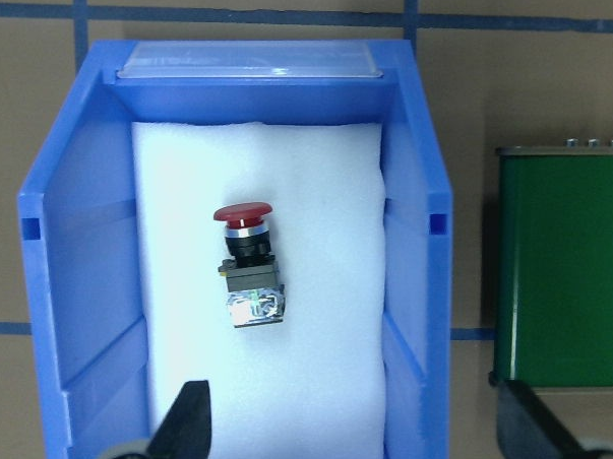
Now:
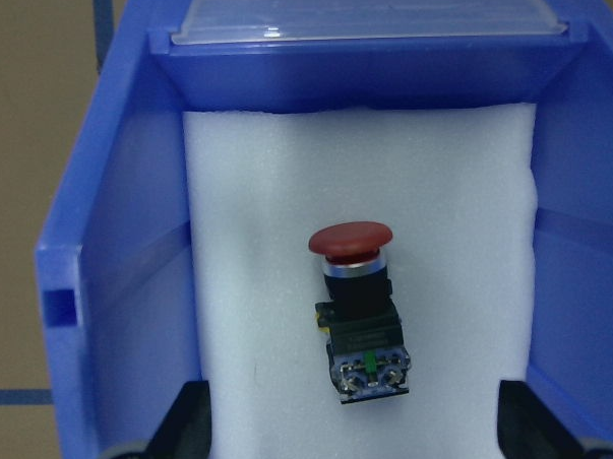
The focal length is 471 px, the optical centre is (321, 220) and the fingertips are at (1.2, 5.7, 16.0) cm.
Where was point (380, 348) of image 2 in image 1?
[262, 289]
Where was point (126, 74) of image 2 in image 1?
[82, 97]
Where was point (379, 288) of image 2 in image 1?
[262, 247]
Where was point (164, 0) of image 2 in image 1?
[115, 47]
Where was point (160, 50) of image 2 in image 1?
[109, 81]
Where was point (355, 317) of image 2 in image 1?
[245, 266]
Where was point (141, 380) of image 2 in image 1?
[86, 289]
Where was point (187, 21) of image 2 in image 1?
[129, 63]
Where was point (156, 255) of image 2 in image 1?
[103, 214]
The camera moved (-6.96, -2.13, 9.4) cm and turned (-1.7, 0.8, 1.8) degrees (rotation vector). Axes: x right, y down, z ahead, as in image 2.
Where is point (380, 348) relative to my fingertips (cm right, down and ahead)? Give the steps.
In image 1: (262, 289)
Lens distortion: small
Without the rotation = (262, 289) rotated by (1.7, -0.8, -1.8) degrees = (258, 277)
Shift in x = 258 - 380 = -122 px
Pixels from centre = 258 - 321 = -63 px
Depth = (focal length × move right - pixels from centre × move ahead) / shift = (471 × (-6.96) - (-63) × 9.4) / (-122) = (-3278.16 - (-592.2)) / (-122) = -2685.96 / (-122) = 22.0 cm
Right of the camera = (x - centre x) × depth / focal length = (380 - 321) × 22.0 / 471 = 2.8 cm
Down from the camera = (y - centre y) × depth / focal length = (348 - 220) × 22.0 / 471 = 6.0 cm
Offset = (right, down, depth) - fingertips = (2.8, 6.0, 22.0) - (1.2, 5.7, 16.0) = (1.6, 0.3, 6.0) cm
Would the fingertips close on that exact spot? no
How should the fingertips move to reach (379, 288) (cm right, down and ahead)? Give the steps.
In image 1: (262, 247)
Lens distortion: small
Without the rotation = (262, 247) rotated by (1.7, -0.8, -1.8) degrees = (256, 235)
Shift in x = 256 - 379 = -123 px
Pixels from centre = 256 - 321 = -65 px
Depth = (focal length × move right - pixels from centre × move ahead) / shift = (471 × (-6.96) - (-65) × 9.4) / (-123) = (-3278.16 - (-611)) / (-123) = -2667.16 / (-123) = 21.7 cm
Right of the camera = (x - centre x) × depth / focal length = (379 - 321) × 21.7 / 471 = 2.7 cm
Down from the camera = (y - centre y) × depth / focal length = (288 - 220) × 21.7 / 471 = 3.1 cm
Offset = (right, down, depth) - fingertips = (2.7, 3.1, 21.7) - (1.2, 5.7, 16.0) = (1.5, -2.6, 5.7) cm
Would the fingertips close on that exact spot? no
